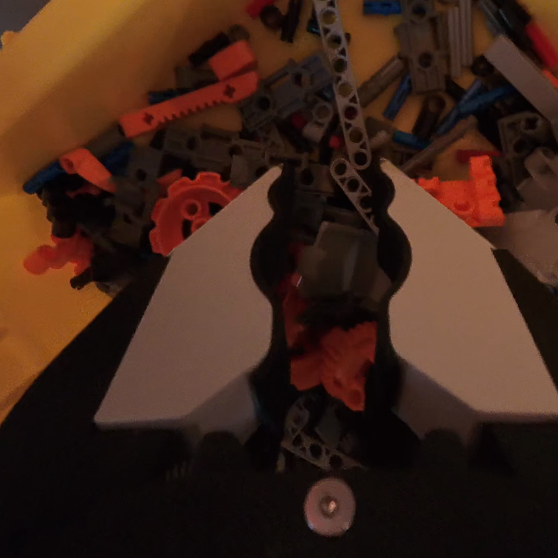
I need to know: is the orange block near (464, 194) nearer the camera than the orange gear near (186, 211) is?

Yes

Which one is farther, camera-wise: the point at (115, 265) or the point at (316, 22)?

The point at (115, 265)

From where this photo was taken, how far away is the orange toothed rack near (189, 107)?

Approximately 0.151 m

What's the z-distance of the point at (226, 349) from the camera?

Approximately 0.079 m

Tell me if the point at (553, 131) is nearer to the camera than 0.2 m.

Yes

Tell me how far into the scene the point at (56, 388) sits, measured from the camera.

Approximately 0.077 m

